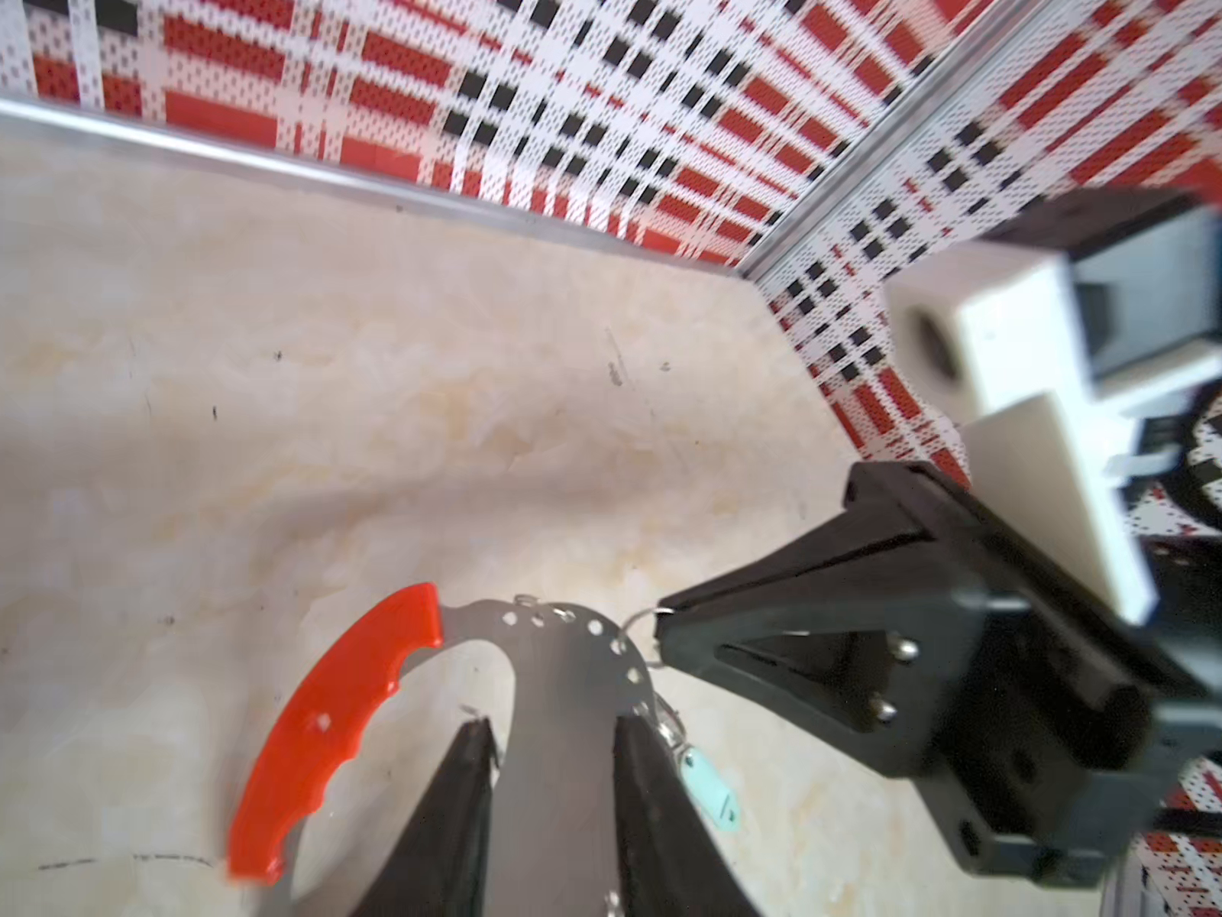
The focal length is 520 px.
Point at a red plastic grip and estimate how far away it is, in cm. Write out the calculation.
Pixel: (334, 730)
Endpoints: (227, 868), (428, 583)
Size in pixels = √((428 − 227)² + (868 − 583)²) = 349 px
Actual size ≈ 11.1 cm
Distance from the camera = focal length × actual size / size in pixels = 520 × 11.1 / 349 = 16.5 cm
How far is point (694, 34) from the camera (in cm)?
45.3
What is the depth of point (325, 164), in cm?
41.2
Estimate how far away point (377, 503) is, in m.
0.278
